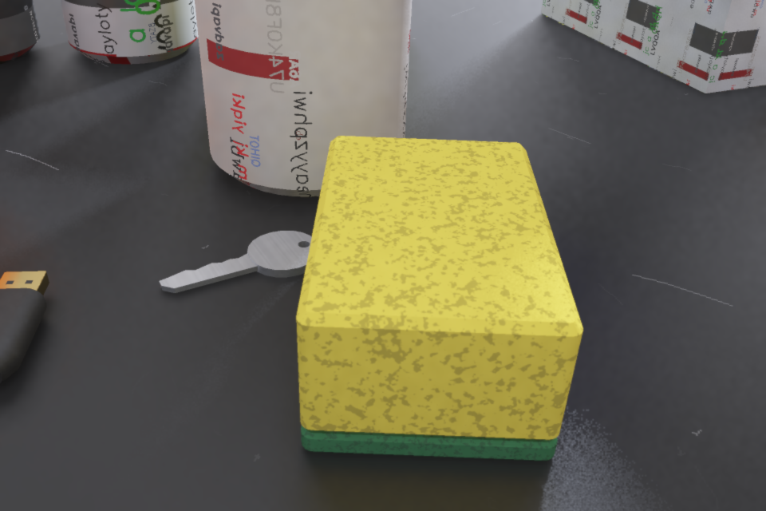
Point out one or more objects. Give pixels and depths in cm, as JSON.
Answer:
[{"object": "key", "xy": [258, 258], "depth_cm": 23.7}]

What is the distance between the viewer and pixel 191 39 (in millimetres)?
403

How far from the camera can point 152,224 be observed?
25.8cm

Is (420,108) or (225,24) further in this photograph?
(420,108)

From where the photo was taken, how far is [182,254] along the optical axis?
0.243 m

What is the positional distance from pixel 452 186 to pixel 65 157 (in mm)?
176

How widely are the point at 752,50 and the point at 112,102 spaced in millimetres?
316

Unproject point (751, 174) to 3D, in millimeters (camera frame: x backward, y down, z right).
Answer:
(-306, -33, 151)

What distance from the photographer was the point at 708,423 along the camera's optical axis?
187mm

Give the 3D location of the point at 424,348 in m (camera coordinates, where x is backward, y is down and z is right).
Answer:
(-0.156, 0.019, 0.009)

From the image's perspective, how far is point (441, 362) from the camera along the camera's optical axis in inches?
6.22

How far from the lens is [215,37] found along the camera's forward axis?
0.823ft

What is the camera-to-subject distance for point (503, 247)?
0.582 ft

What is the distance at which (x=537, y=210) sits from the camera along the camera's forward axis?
193 millimetres

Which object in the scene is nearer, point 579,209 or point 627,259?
point 627,259

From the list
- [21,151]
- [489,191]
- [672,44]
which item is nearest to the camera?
[489,191]

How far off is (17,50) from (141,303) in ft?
0.767

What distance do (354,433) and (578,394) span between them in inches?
2.43
